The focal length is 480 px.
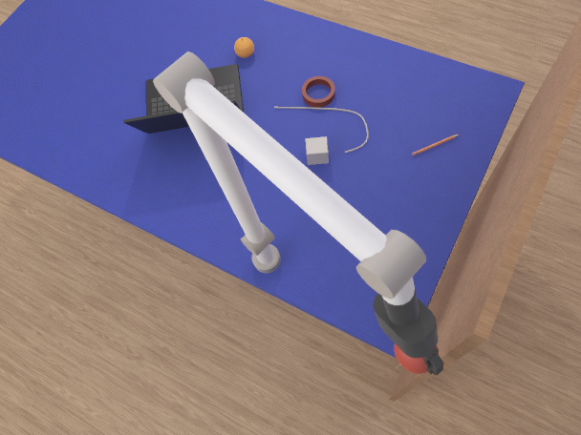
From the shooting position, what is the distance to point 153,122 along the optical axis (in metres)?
1.336

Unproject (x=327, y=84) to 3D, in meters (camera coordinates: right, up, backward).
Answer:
(0.112, 0.406, -1.469)

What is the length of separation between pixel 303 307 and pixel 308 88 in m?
0.680

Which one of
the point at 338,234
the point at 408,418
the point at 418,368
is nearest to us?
the point at 338,234

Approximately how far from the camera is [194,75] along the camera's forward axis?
620 mm

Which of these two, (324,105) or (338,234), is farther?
(324,105)

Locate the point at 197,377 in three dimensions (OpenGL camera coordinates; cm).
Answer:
(-39.3, -67.5, -202.7)

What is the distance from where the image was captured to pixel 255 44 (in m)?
1.579

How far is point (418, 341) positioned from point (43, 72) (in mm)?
1549

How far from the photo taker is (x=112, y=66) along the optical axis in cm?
160.3

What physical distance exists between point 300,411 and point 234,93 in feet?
4.143

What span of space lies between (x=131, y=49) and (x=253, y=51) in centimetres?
42.9

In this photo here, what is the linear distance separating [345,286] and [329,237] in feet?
0.464

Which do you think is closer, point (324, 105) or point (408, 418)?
point (324, 105)

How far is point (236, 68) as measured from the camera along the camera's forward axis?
1530mm

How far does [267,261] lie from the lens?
3.979ft

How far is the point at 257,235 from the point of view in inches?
41.75

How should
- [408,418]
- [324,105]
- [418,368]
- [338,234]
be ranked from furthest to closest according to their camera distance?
[408,418], [324,105], [418,368], [338,234]

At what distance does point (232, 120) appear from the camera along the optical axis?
59.9 centimetres

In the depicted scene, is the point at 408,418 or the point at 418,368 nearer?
the point at 418,368

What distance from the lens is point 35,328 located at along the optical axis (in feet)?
7.176

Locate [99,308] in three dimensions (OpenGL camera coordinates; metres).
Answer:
(-0.871, -0.417, -2.196)

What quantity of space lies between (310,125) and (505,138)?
4.443 feet
